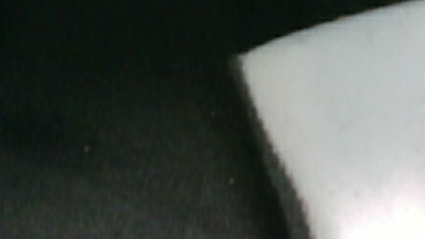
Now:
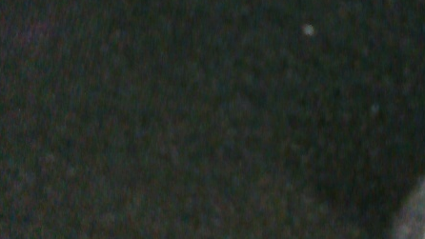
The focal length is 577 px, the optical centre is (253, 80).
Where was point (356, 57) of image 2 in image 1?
[350, 8]
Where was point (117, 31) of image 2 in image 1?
out of view
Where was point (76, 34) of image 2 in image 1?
out of view
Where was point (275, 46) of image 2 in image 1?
[310, 2]
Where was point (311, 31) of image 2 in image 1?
out of view
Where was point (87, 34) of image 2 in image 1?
out of view
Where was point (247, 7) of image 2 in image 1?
out of view
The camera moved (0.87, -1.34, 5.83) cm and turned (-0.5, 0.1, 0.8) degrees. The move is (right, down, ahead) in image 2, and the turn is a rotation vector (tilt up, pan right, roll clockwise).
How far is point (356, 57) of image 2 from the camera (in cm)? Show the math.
In image 1: (350, 8)
Lens distortion: small
With the camera's turn undone = (350, 8) rotated by (0.5, -0.1, -0.8) degrees = (348, 2)
Shift in y = 2 - 57 = -55 px
Pixels from centre = 2 - 80 = -78 px
Depth = (focal length * move down - pixels from centre * move ahead) / shift = (577 * (-1.34) - (-78) * 5.83) / (-55) = (-773.18 - (-454.74)) / (-55) = -318.44 / (-55) = 5.8 cm
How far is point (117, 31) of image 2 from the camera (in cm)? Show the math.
In image 1: out of view, so can't triangulate
Depth: about 5.6 cm
